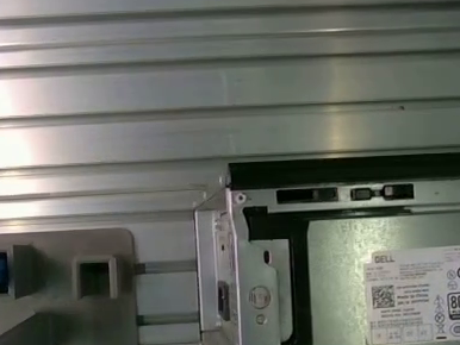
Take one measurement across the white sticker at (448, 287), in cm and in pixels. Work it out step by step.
Physical size ≈ 4.1 cm
Endpoints: (445, 248), (452, 339)
Size in pixels = √((452 - 445)² + (339 - 248)²) = 91 px
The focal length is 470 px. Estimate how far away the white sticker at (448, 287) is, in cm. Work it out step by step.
Distance = focal length × physical size / size in pixels = 470 × 4.1 / 91 = 21.2 cm
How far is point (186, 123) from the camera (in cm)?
37.0
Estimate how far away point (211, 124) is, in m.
0.37
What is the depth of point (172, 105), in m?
0.37
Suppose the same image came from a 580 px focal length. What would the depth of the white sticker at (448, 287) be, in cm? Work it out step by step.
Distance = focal length × physical size / size in pixels = 580 × 4.1 / 91 = 26.1 cm
